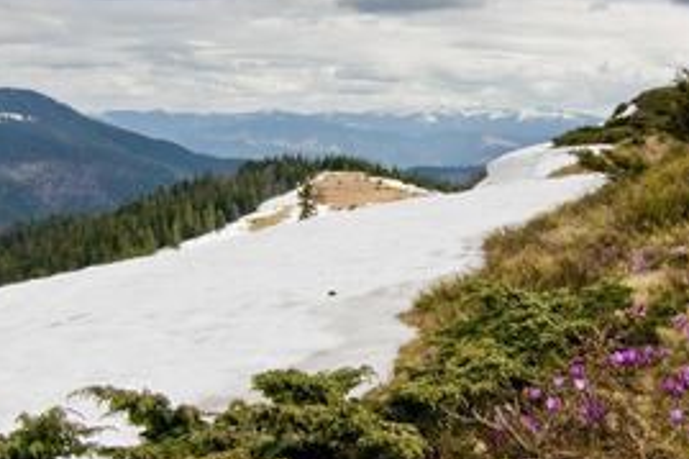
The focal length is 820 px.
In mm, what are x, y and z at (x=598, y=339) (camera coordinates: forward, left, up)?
(5671, -1803, -780)

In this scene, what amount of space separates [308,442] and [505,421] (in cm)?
110

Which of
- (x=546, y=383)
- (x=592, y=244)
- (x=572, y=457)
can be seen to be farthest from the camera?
(x=592, y=244)

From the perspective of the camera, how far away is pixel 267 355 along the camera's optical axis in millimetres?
7779

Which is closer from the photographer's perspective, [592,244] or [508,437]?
[508,437]

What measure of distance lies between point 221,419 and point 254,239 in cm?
920

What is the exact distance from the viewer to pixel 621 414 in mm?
4471

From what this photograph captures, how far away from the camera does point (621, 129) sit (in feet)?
65.2

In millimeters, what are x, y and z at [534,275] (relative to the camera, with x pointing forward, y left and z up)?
(8370, -1983, -479)

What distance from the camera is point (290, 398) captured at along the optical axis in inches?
188

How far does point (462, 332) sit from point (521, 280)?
7.41ft

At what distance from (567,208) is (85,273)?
7.52 m

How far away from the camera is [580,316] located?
604cm

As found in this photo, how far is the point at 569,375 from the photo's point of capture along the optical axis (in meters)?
5.29

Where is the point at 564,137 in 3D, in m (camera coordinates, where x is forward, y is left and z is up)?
(24.34, -6.75, 2.80)

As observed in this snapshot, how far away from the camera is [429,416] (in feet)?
16.7

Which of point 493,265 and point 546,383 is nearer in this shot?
point 546,383

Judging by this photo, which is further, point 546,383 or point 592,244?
point 592,244

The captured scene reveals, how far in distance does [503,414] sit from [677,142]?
460 inches

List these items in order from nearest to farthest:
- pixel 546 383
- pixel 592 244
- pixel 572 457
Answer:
pixel 572 457, pixel 546 383, pixel 592 244

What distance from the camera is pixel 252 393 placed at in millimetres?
6841

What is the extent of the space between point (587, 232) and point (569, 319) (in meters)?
3.79

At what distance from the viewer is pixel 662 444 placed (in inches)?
154
